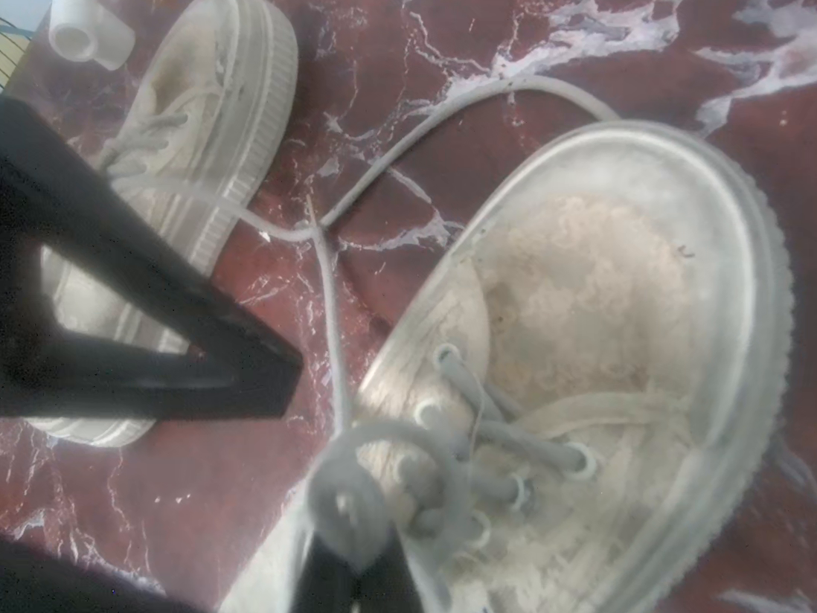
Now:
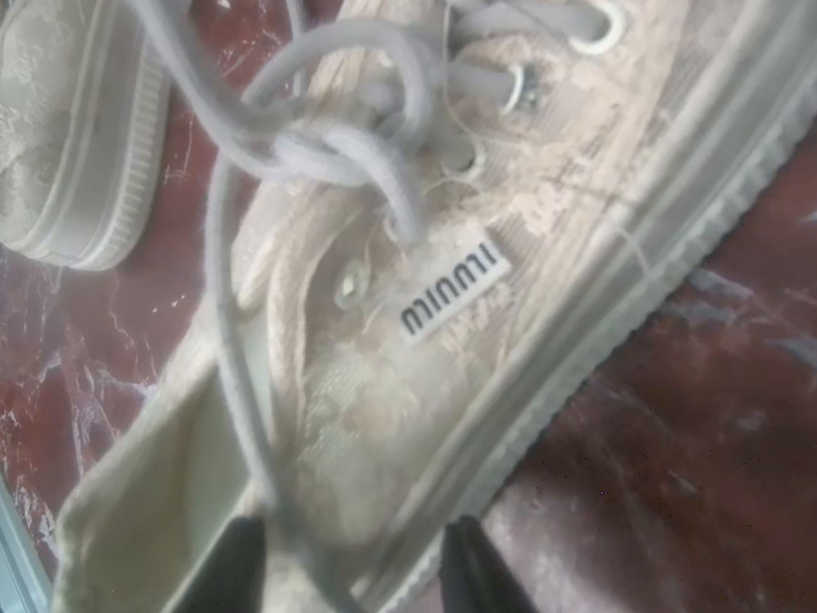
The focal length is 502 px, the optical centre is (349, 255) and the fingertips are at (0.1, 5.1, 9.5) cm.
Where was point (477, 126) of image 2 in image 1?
[486, 509]
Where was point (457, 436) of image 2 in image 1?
out of view
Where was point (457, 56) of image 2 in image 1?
[477, 451]
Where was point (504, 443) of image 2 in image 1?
out of view
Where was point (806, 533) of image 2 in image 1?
out of view
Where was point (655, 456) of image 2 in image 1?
out of view
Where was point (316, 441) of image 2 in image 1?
out of view
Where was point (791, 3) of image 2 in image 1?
[702, 489]
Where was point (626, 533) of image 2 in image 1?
out of view
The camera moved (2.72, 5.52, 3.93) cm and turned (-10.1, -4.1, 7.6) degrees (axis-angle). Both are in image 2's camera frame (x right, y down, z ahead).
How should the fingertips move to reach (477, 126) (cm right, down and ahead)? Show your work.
Match in image 1: (486, 509)
Lens distortion: small, but non-square pixels can throw off triangulation
Estimated depth ≈ 9.3 cm
Right of the camera ≈ 2.4 cm
Down from the camera ≈ -2.2 cm
From the fingertips = (right, down, depth) - fingertips = (2.4, -2.2, 9.3) - (0.1, 5.1, 9.5) = (2.3, -7.3, -0.2) cm
Is that point where the fingertips would close? no
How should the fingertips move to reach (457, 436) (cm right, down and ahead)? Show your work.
Match in image 1: out of view, so can't triangulate
Estimated depth ≈ 9.8 cm
Right of the camera ≈ 2.1 cm
Down from the camera ≈ 3.3 cm
From the fingertips = (right, down, depth) - fingertips = (2.1, 3.3, 9.8) - (0.1, 5.1, 9.5) = (2.0, -1.8, 0.3) cm
Is that point where the fingertips would close? maybe
